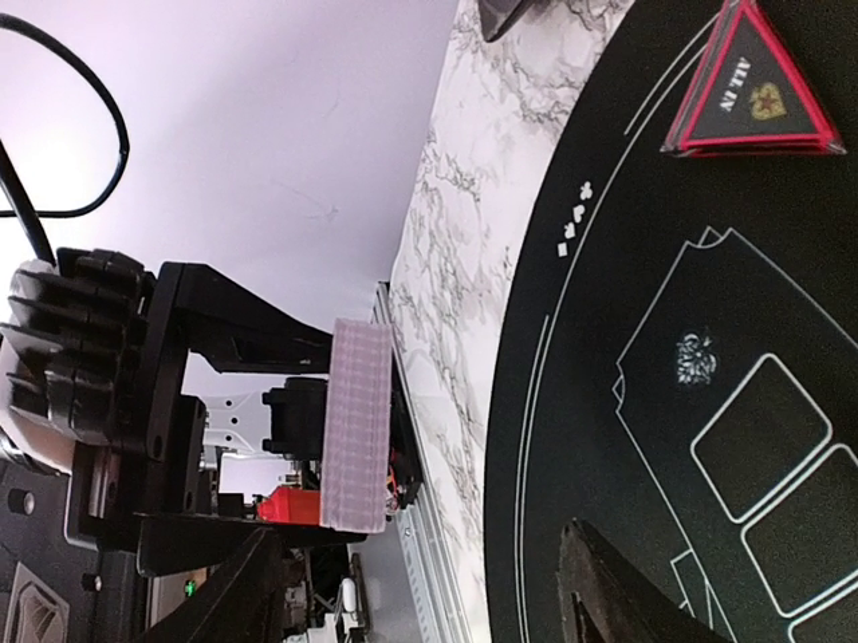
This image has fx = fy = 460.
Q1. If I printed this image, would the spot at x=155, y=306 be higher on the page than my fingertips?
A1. Yes.

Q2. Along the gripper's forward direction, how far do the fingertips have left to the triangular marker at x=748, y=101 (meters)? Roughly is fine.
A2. 0.06 m from the fingertips.

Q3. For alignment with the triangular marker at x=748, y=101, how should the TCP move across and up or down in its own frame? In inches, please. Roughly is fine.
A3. Go 4 in to the right and 4 in up.

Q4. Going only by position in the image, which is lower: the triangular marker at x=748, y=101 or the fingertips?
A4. The fingertips are lower in the image.

